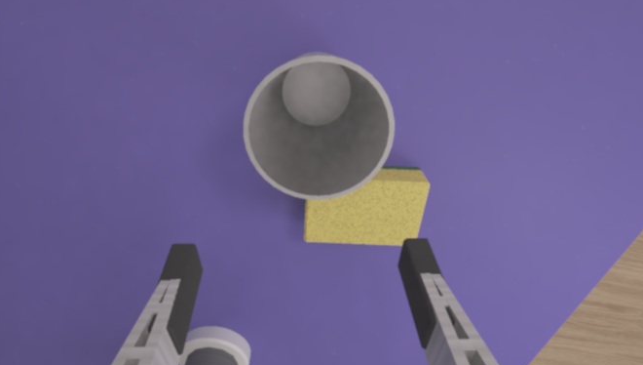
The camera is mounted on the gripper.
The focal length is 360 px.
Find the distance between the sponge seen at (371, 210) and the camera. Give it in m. 0.314m
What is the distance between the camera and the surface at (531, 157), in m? 0.331m
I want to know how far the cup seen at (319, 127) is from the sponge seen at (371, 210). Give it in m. 0.085m
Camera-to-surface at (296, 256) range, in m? 0.377m
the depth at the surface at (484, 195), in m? 0.348m
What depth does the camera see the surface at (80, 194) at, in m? 0.335m
